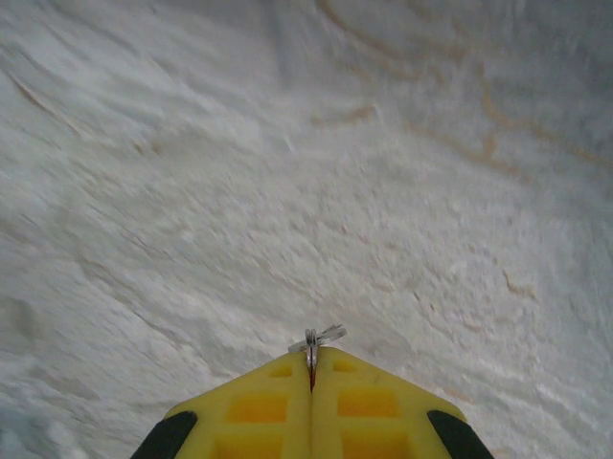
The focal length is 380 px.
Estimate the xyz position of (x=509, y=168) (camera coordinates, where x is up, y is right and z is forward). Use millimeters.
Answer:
(22, 71, 131)

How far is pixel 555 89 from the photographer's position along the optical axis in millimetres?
126

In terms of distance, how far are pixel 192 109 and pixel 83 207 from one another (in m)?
0.07

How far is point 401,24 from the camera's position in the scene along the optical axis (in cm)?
13.2

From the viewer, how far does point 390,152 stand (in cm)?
13.8

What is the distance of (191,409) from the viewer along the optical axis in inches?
2.56

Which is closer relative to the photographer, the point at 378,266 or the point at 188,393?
the point at 378,266

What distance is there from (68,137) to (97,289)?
0.07 meters

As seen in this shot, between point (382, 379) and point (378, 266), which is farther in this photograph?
point (378, 266)

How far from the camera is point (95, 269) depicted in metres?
0.17

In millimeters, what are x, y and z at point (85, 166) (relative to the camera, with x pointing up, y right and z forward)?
(27, -96, 160)

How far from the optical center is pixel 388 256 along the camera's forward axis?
0.466ft

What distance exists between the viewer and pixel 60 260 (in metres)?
0.17

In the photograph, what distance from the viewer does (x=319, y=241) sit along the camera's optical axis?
14.6cm

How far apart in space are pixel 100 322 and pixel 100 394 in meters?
0.04

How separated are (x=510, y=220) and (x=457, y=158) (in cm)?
2.9

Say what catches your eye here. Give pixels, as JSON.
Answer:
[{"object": "key", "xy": [317, 337]}]

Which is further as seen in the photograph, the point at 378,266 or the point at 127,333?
the point at 127,333
